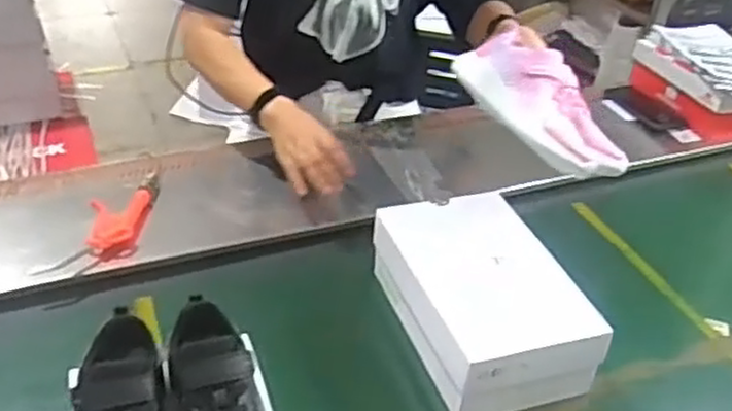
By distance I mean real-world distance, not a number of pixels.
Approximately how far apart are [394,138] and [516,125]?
421mm

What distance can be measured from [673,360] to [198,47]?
0.87 metres

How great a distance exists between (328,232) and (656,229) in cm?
106.7

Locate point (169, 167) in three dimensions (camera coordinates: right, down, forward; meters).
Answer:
(-0.320, -0.062, 1.252)

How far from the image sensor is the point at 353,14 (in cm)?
127.4

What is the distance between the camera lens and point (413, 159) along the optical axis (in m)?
1.34

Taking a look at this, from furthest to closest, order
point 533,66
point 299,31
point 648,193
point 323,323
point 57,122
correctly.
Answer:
point 648,193, point 57,122, point 299,31, point 323,323, point 533,66

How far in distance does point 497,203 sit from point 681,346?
0.33 metres

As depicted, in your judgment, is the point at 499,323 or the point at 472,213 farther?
the point at 472,213

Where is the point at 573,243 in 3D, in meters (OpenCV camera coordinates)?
(0.333, 0.061, 1.226)

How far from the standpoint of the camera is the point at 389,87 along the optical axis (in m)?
1.45

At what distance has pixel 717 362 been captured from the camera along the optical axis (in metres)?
1.03

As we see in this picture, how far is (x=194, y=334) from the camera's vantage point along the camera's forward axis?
2.441 feet

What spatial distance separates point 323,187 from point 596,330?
435 mm

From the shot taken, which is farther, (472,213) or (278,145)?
(278,145)

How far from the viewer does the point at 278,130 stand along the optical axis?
3.892 ft

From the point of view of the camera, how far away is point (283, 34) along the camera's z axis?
51.22 inches

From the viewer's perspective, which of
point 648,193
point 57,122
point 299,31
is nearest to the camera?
point 299,31

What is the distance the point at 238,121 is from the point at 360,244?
0.57 meters

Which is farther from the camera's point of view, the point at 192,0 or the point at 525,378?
the point at 192,0

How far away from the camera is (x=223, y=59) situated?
1.23 metres

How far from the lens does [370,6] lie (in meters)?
1.27

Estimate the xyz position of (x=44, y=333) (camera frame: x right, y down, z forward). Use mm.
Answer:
(-409, 163, 975)
